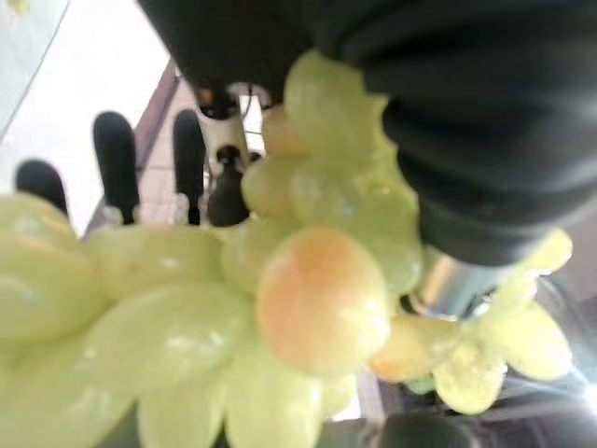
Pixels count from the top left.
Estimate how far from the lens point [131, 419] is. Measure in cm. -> About 7.4 cm.
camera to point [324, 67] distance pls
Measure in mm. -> Maybe 65 mm.
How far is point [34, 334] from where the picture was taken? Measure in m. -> Depth: 0.069 m.
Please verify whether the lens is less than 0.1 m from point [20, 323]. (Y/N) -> Y
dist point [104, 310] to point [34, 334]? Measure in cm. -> About 1.5 cm apart.
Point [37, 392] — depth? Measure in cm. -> Around 6.4 cm.
